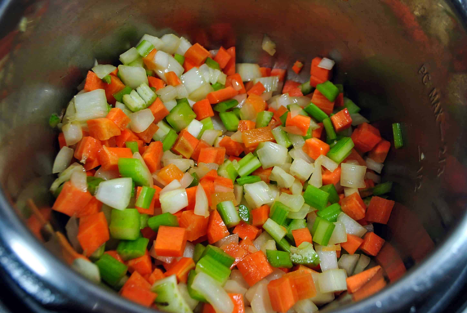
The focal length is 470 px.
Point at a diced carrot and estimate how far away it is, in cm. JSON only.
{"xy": [93, 232], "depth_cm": 21.9}
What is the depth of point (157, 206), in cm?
24.9
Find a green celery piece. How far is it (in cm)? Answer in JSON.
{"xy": [218, 255], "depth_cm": 23.4}
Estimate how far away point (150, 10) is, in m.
0.281
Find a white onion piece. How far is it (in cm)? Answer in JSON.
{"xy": [115, 192], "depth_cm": 23.0}
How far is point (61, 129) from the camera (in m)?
0.256
